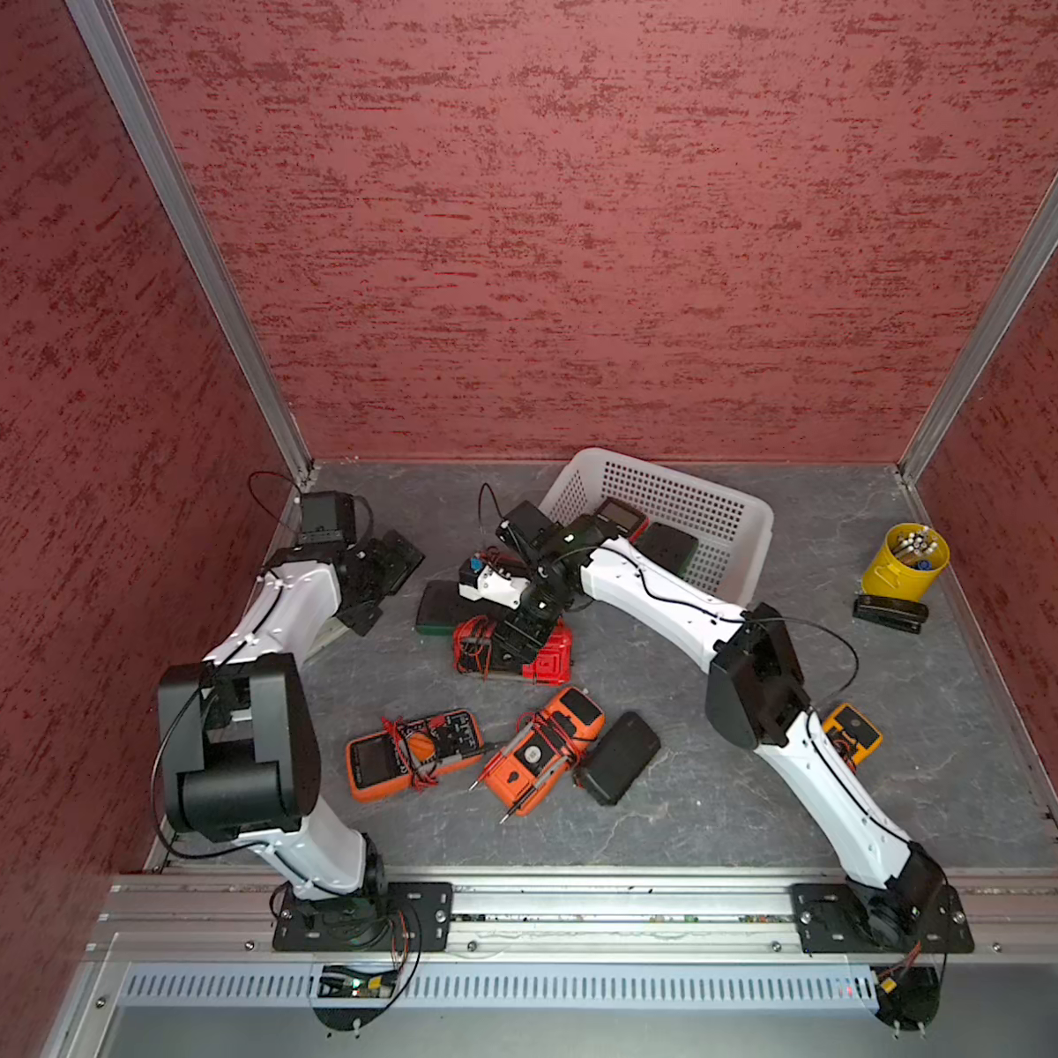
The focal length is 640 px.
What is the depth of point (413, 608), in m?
1.025
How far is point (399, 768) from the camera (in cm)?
82.2
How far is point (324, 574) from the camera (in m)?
0.636
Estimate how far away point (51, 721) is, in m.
0.679
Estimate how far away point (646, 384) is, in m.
1.126
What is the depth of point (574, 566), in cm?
69.5
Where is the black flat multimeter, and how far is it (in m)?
(622, 752), 0.856 m
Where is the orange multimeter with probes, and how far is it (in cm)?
(543, 745), 84.6 cm
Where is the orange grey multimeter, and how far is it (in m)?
(393, 760), 0.829 m
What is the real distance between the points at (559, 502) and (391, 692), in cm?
39.2
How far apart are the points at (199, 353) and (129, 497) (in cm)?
26.8
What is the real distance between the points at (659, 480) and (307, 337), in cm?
63.4
